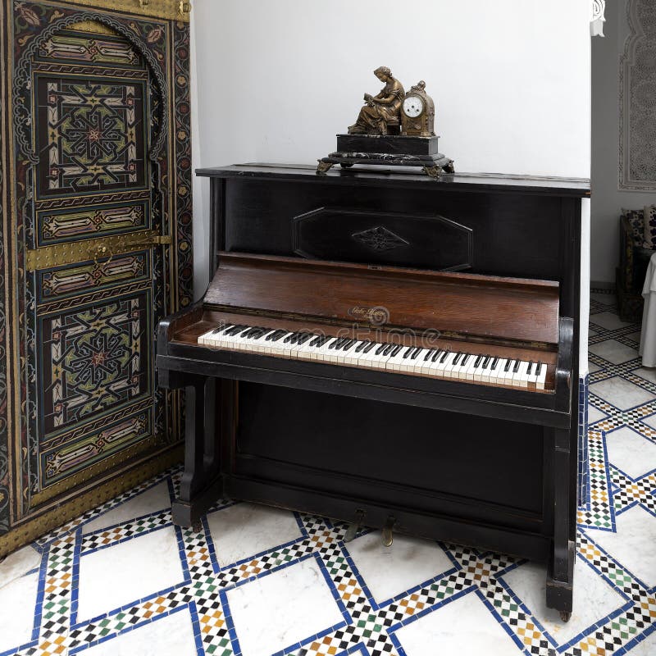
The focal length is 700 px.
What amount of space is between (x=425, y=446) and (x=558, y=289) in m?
0.80

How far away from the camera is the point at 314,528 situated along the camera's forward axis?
9.68 feet

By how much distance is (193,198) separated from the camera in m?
3.35

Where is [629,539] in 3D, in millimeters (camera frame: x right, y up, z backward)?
(1242, -870, -2896)

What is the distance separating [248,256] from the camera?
282 centimetres

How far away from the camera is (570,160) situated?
280 cm

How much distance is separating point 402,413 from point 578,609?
3.04ft

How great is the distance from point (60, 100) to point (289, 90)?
1005 millimetres

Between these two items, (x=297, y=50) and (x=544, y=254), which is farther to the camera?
(x=297, y=50)

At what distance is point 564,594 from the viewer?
2.37 m

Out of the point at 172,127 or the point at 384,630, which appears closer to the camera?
the point at 384,630

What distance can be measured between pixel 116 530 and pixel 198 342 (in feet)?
3.16

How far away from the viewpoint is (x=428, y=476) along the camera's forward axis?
9.14 ft

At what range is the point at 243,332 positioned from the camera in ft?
8.58

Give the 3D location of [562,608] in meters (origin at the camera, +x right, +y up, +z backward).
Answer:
(0.79, -0.95, -2.38)

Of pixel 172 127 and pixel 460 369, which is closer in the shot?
pixel 460 369

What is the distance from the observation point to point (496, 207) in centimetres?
251

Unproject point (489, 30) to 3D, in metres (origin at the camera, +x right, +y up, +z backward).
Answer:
(0.65, 1.19, -2.82)

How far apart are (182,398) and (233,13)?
1.81m

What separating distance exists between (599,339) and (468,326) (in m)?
3.61

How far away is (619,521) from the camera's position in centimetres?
303
